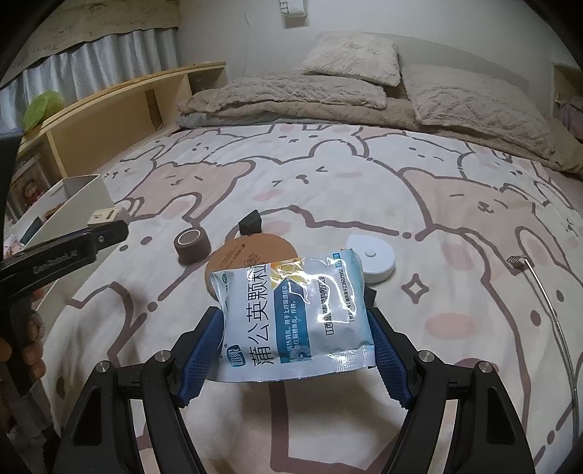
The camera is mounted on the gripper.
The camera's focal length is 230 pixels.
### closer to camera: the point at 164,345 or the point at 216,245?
point at 164,345

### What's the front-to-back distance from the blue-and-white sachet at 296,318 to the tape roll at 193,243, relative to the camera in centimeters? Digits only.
13.3

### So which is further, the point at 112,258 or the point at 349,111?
point at 349,111

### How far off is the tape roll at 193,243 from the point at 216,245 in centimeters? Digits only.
3.6

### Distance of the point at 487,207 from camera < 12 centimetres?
No.

